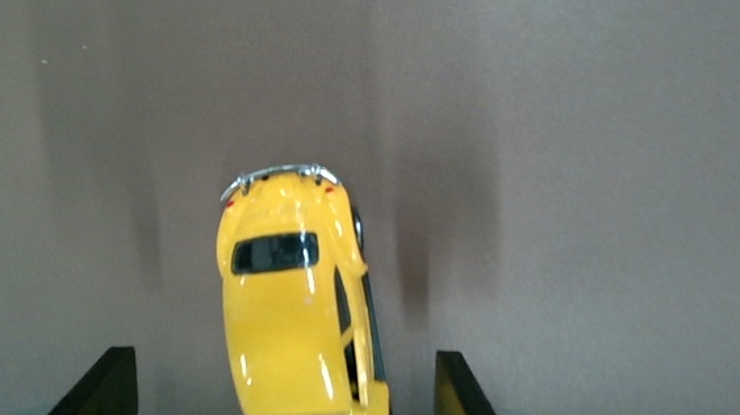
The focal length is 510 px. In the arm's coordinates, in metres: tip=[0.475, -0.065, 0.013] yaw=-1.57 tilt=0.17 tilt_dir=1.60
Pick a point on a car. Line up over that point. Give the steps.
Car: pixel (295, 346)
Spot straight below the gripper: (290, 361)
Gap right in the image ≈ 0.006 m
Gap up in the image ≈ 0.014 m
Image right, in the arm's axes = (cos(yaw), sin(yaw)) = (cos(-1.57), sin(-1.57)) = (0.001, -1.000)
Image up, in the arm's axes = (-sin(yaw), cos(yaw)) = (1.000, 0.001)
Move = gap right * image right + gap up * image up = 0.006 * (0.001, -1.000) + 0.014 * (1.000, 0.001) = (0.014, -0.006) m
Goal = tip + move = (0.475, -0.065) + (0.014, -0.006) = (0.489, -0.071) m
Distance to move = sqrt(0.014^2 + (-0.006)^2) = 0.015 m
Lined up to begin with (within 0.02 m)? 0.015 < 0.02, so yes
